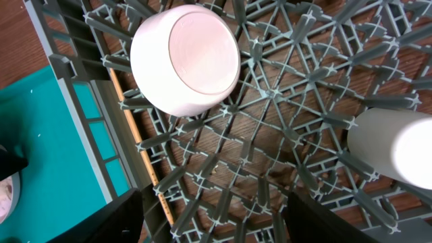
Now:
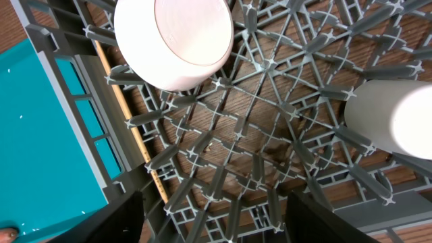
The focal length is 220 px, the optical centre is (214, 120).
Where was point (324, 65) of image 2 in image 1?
[326, 92]
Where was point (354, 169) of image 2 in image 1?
[359, 195]
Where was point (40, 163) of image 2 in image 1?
[49, 181]
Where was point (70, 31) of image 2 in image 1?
[87, 58]
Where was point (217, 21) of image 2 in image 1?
[225, 54]
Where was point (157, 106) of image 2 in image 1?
[165, 129]
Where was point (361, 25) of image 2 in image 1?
[360, 57]
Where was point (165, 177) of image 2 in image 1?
[171, 199]
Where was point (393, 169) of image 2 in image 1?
[398, 195]
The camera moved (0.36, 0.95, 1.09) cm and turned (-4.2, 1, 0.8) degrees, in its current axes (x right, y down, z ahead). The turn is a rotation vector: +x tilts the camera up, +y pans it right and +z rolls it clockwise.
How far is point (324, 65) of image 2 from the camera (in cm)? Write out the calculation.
Same point in image 1: (326, 92)
Lens distortion: small
With the camera's turn undone = (326, 92) rotated by (4.2, -1, -0.8) degrees = (322, 74)
Shift in y = 74 − 65 = 9 px, too small to triangulate
Estimated depth ≈ 26.9 cm
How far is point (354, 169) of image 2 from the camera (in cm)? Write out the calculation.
Same point in image 1: (359, 195)
Lens distortion: small
With the camera's turn undone = (359, 195) rotated by (4.2, -1, -0.8) degrees = (351, 175)
Shift in y = 175 − 169 = 6 px, too small to triangulate
Estimated depth ≈ 26.0 cm
